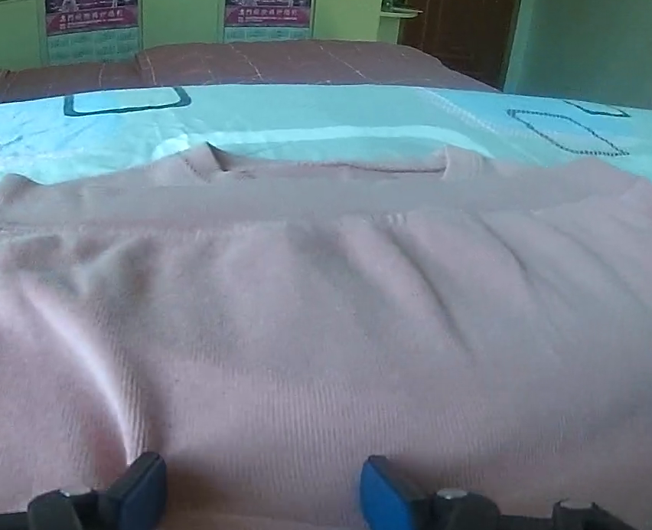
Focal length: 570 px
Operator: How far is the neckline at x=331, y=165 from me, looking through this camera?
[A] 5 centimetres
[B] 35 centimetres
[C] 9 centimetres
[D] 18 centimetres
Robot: [B]
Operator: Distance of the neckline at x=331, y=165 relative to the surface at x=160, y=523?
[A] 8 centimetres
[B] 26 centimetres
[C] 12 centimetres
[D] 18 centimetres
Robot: [B]
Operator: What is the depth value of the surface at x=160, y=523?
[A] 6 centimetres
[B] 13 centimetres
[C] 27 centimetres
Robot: [B]
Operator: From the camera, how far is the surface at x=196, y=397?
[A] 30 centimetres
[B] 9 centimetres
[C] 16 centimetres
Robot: [C]
